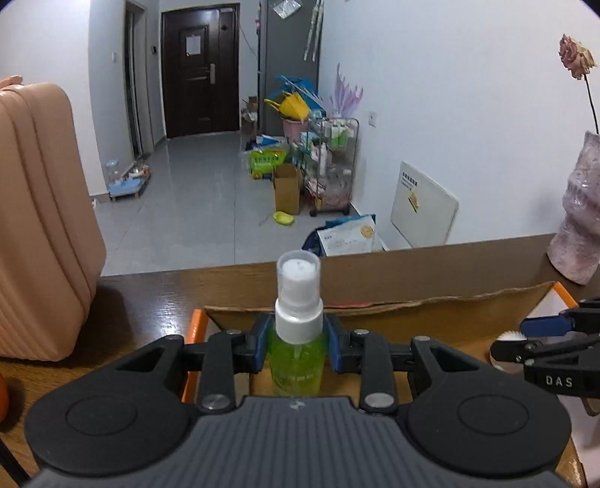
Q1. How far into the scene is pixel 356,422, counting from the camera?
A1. about 50 mm

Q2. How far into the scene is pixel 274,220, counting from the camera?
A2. about 1890 mm

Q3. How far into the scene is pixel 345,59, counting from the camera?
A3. about 1649 mm

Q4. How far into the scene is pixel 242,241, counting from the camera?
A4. about 1692 mm

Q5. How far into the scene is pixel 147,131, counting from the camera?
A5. about 3002 mm

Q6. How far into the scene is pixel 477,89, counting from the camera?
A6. about 682 mm

